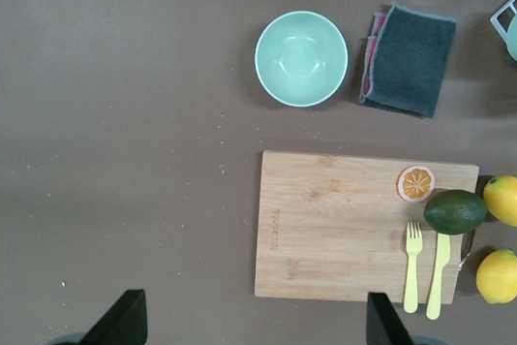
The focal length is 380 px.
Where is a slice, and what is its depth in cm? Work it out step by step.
Position in the image: (416, 179)
Edges: (397, 183), (435, 183)
Apparent size = 435 - 397 = 38 px
Real size ~ 5.8 cm
Depth = focal length * real size / apparent size = 380 * 5.8 / 38 = 58.0 cm
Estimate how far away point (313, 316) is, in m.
0.627
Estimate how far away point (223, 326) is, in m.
0.627
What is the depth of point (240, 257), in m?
0.600
